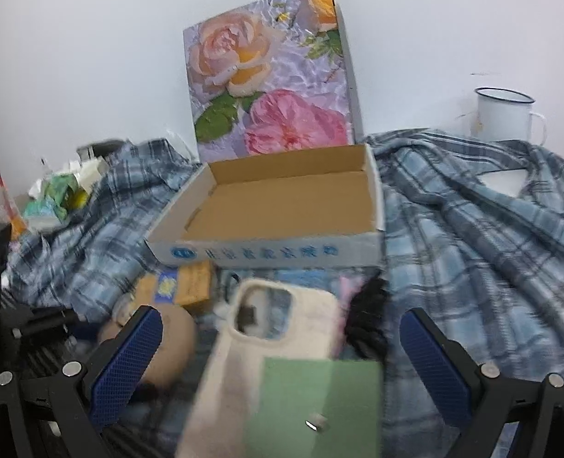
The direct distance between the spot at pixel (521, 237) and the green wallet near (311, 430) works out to 24.7 cm.
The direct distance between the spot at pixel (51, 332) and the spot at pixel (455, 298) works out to 31.7 cm.
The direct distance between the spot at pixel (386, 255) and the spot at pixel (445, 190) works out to 11.2 cm.
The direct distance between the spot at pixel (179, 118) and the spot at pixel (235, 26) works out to 26.3 cm.
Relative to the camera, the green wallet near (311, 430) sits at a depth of 12.1 cm.
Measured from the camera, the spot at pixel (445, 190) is 27.3 cm away.
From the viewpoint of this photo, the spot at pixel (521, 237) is 19.9 cm away.
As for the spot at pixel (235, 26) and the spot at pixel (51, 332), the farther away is the spot at pixel (235, 26).
